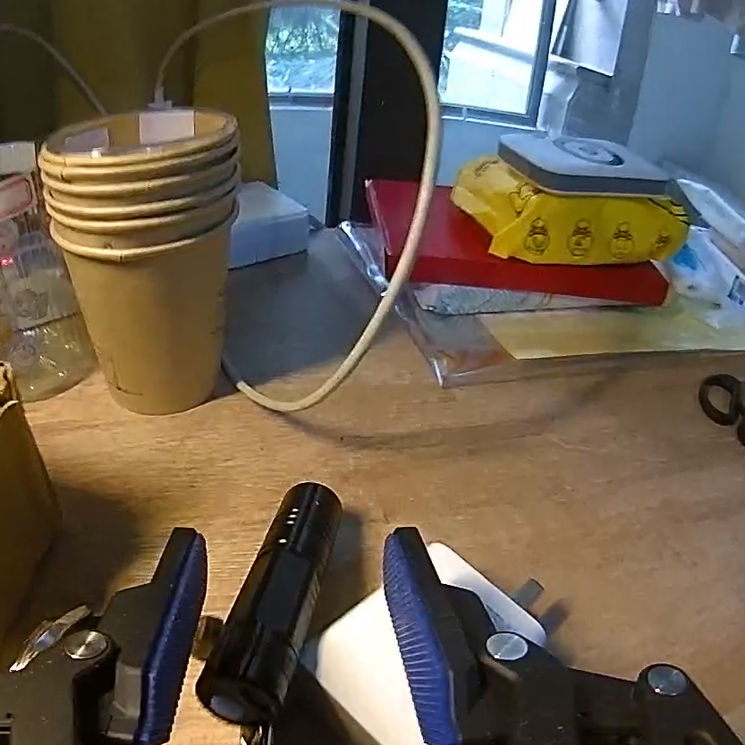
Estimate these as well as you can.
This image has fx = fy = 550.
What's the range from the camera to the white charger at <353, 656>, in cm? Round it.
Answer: about 13 cm
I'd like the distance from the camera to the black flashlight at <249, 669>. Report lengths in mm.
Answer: about 108 mm
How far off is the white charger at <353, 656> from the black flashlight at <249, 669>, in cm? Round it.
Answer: about 3 cm
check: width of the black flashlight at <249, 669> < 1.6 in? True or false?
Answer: true
